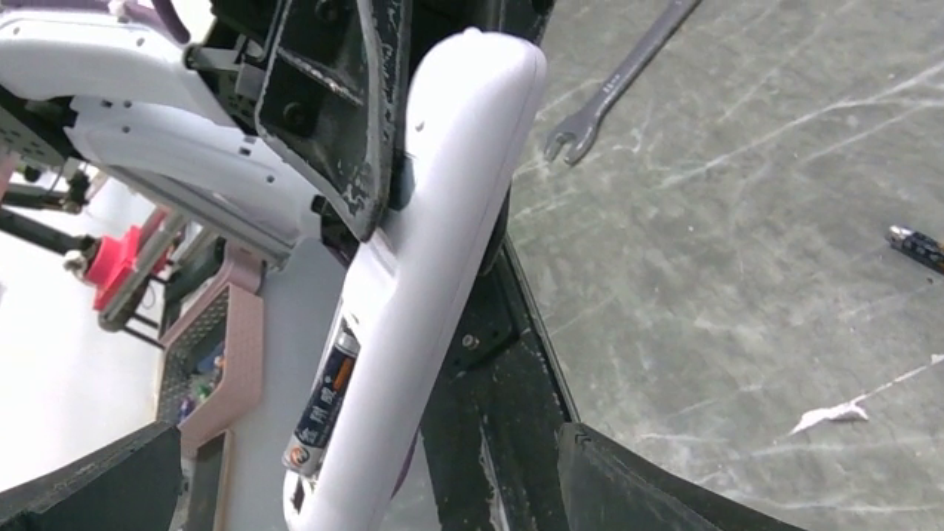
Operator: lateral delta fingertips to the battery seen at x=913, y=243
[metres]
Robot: Estimate: 0.256 m right.
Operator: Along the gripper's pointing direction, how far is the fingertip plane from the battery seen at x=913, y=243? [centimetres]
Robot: That'd be 15.6 cm.
